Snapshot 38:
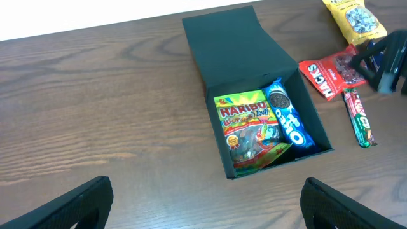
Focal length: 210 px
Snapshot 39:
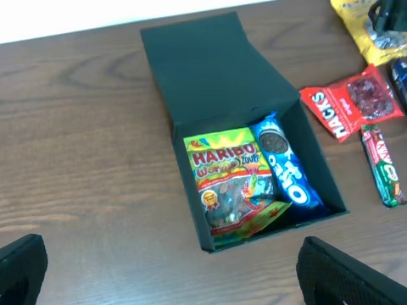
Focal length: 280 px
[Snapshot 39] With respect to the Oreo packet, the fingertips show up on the left side of the frame.
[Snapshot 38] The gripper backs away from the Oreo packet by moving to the left.
